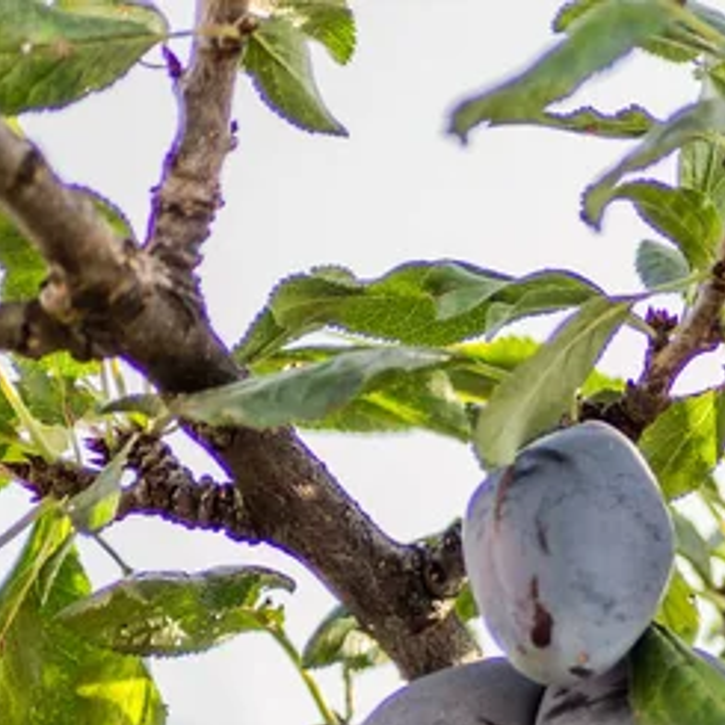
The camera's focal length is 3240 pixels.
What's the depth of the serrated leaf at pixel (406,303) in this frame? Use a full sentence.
The distance between the lens and the serrated leaf at pixel (406,303) is 46.2 centimetres.

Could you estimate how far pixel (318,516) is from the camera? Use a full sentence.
The estimated depth of pixel (318,516) from the camera is 44.0 centimetres.

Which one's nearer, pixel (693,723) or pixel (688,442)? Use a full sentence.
Measured from the camera, the closer of pixel (693,723) and pixel (688,442) is pixel (693,723).

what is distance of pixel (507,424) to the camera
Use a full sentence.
The distance between the lens and pixel (507,424) is 41.8 centimetres.

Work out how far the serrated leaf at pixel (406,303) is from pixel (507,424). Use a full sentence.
Pixel (507,424) lies at a distance from the serrated leaf at pixel (406,303) of about 5.2 centimetres.

